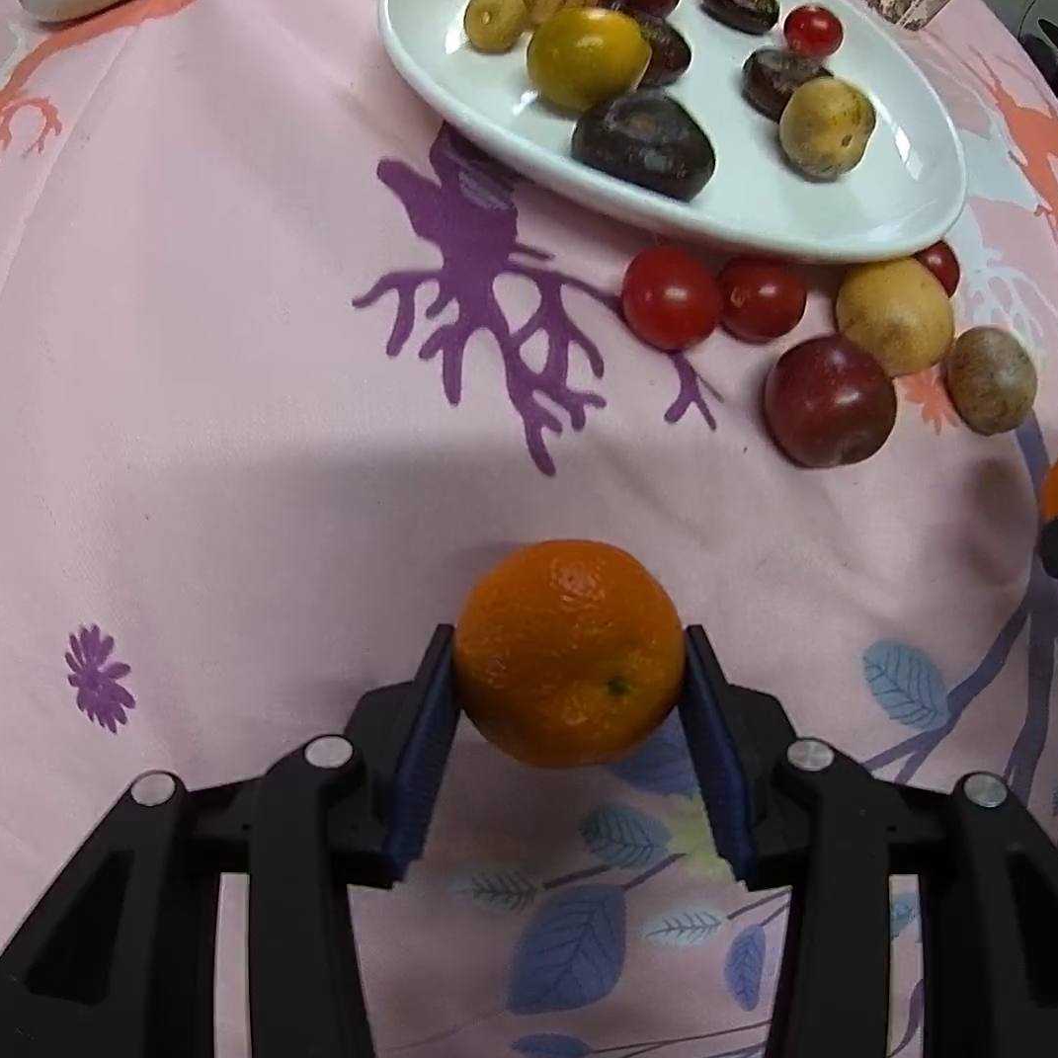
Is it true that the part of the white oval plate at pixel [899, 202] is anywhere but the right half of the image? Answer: no
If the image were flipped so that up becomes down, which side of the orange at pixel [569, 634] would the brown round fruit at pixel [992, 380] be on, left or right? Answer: right
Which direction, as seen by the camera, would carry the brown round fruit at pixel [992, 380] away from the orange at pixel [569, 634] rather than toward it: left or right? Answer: right
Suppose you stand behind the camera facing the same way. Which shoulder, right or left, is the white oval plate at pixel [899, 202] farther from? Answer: left
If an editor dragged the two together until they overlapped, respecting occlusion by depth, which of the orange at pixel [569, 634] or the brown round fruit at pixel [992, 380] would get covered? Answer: the brown round fruit
